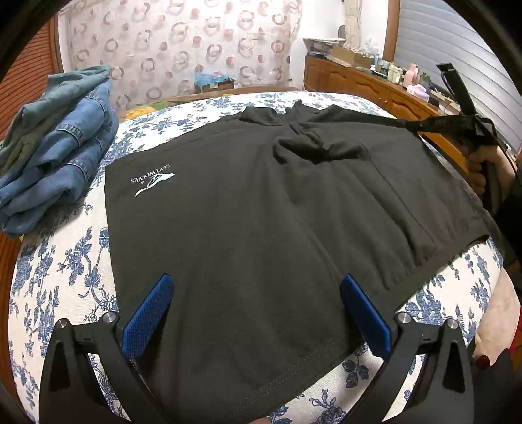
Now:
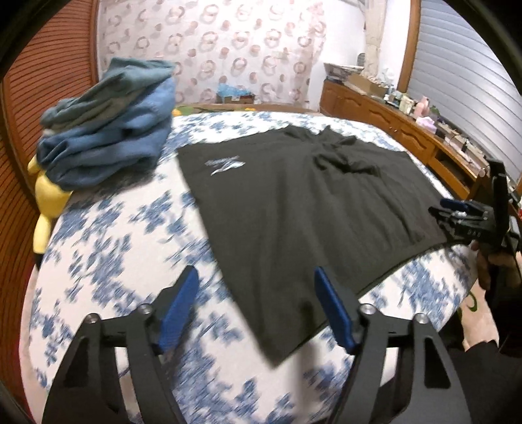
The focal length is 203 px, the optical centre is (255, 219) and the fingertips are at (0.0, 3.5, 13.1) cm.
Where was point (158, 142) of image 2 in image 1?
[81, 166]
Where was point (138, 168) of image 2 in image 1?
[67, 201]
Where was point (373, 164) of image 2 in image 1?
[360, 145]
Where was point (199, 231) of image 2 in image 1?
[112, 282]
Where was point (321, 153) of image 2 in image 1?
[282, 138]
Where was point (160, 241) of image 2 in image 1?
[80, 295]
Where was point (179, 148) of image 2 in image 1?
[110, 164]
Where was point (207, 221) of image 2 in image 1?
[121, 268]
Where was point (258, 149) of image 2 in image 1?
[198, 148]
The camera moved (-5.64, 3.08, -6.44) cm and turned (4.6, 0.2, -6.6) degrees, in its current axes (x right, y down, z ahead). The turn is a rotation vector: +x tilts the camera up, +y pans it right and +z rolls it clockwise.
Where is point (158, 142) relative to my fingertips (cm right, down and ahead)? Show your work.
In image 1: (81, 166)
Lens distortion: too large to triangulate
Depth ≈ 21.8 cm
Right of the camera ≈ -12.1 cm
Down from the camera ≈ -9.7 cm
From the fingertips = (right, down, depth) - fingertips = (-12.1, -9.7, 21.8) - (0.0, 3.5, 13.1) = (-12.1, -13.2, 8.7) cm
Would the fingertips close on that exact spot? no
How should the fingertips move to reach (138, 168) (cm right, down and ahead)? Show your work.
In image 1: (67, 201)
Lens distortion: too large to triangulate
Depth ≈ 21.0 cm
Right of the camera ≈ -14.2 cm
Down from the camera ≈ -6.2 cm
From the fingertips = (right, down, depth) - fingertips = (-14.2, -6.2, 21.0) - (0.0, 3.5, 13.1) = (-14.2, -9.7, 7.9) cm
Would the fingertips close on that exact spot? no
